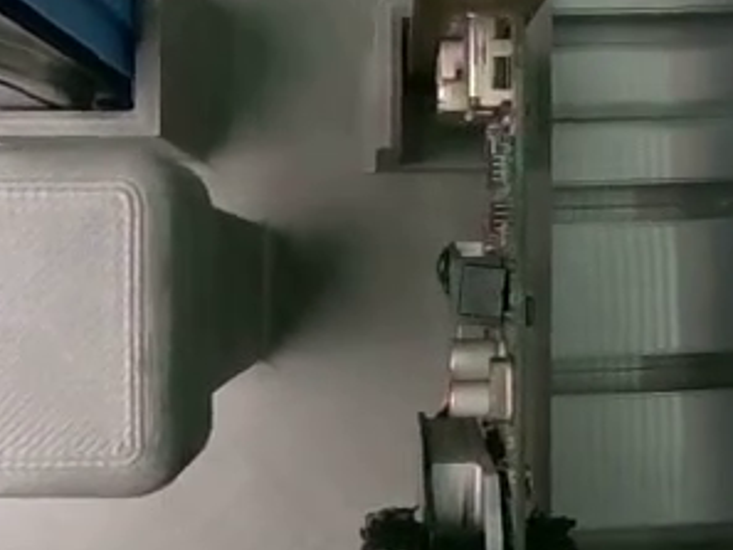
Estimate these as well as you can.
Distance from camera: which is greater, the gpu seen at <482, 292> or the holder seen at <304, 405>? The farther one is the holder.
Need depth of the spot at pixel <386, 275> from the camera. It's roughly 217 mm from the lens.
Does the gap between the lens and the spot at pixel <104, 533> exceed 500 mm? no
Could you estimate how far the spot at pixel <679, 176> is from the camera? The spot at pixel <679, 176> sits about 222 mm away.
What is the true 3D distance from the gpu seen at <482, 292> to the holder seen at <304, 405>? About 80 mm.
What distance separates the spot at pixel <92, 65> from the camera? Somewhere near 168 mm.
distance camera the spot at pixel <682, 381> Maybe 222 mm.
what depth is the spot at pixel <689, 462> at 222 mm from the camera.
